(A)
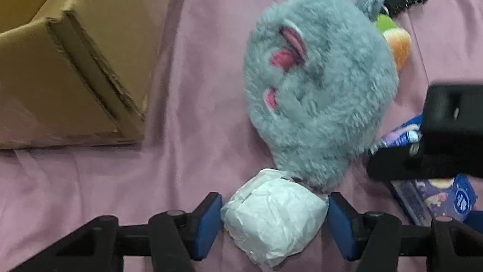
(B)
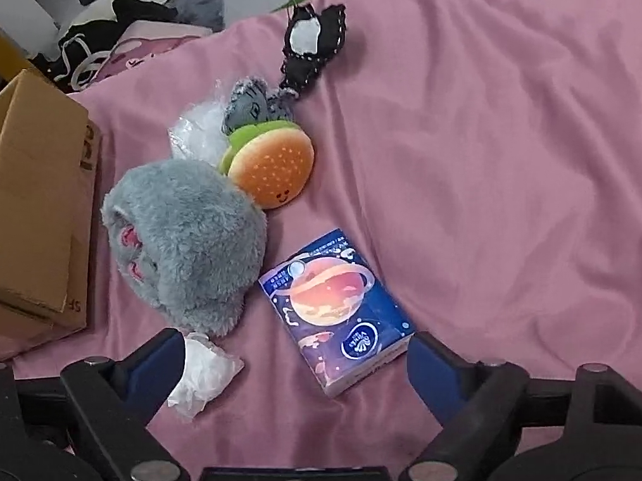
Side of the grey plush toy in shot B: left.
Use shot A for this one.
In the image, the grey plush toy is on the right.
